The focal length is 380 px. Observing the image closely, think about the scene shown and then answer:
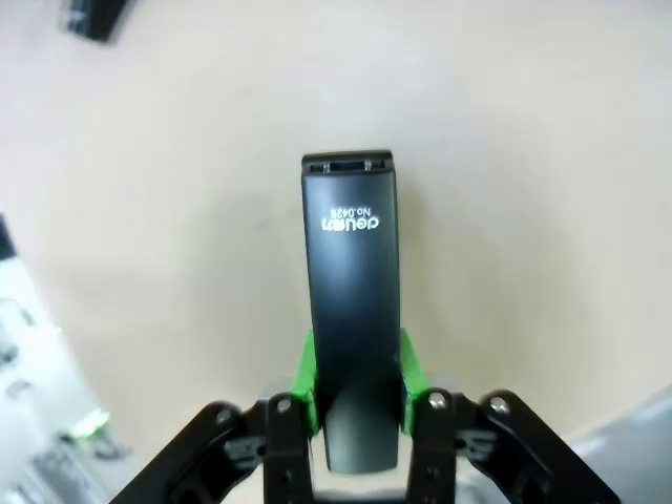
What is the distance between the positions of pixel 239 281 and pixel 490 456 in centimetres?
18.3

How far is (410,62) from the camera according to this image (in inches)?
7.31

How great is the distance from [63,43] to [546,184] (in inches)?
14.50

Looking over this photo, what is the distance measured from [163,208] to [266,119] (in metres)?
0.093

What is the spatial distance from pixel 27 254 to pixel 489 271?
1.285ft

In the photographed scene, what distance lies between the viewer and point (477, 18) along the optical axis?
6.74 inches

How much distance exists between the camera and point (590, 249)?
18.8cm

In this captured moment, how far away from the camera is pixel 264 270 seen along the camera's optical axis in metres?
0.233

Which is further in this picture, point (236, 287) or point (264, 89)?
point (236, 287)

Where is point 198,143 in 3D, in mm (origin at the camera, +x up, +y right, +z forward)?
(72, -85, 220)

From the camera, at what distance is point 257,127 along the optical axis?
21.1 centimetres

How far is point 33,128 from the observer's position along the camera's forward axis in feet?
0.811

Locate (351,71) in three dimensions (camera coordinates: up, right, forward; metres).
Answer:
(0.103, 0.008, 0.193)

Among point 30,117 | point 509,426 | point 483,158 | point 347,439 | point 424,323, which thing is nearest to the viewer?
point 509,426

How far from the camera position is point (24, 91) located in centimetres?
24.0

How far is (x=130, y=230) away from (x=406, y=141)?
0.197 m

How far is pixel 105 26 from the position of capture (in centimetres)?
19.5

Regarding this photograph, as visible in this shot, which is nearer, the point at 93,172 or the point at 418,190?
the point at 418,190

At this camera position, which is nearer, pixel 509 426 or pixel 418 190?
pixel 509 426

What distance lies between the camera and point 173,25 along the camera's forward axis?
0.666 feet

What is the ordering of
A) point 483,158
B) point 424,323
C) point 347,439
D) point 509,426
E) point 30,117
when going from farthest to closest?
point 30,117, point 424,323, point 483,158, point 347,439, point 509,426

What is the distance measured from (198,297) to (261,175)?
0.311ft

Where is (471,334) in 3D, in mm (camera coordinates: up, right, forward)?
(-44, 81, 215)
